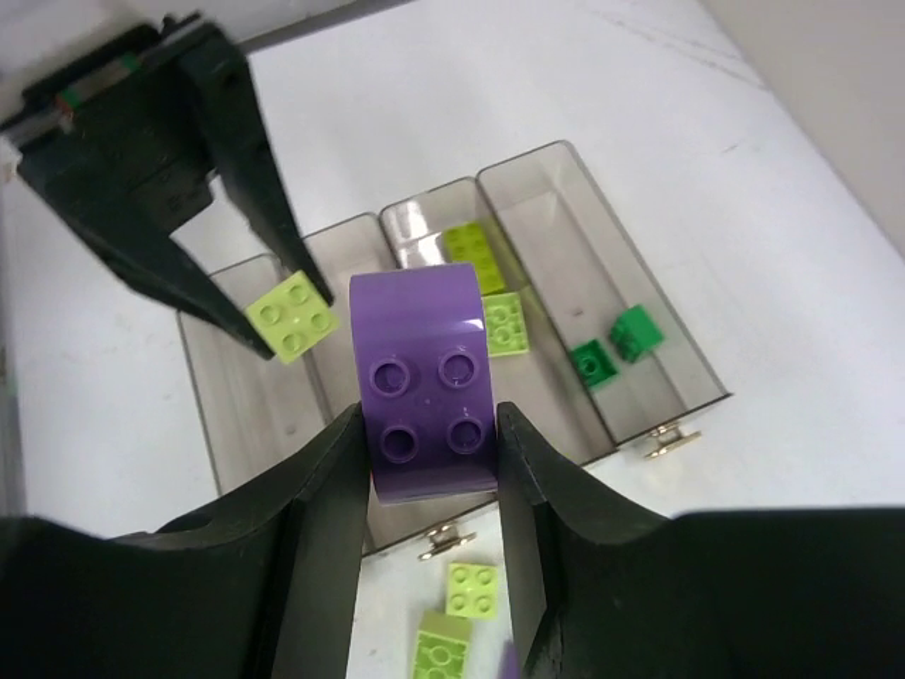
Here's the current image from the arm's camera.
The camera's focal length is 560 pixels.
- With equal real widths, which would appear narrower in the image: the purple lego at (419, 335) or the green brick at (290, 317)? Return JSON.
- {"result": "the green brick"}
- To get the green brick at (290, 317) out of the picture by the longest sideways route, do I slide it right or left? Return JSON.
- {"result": "right"}
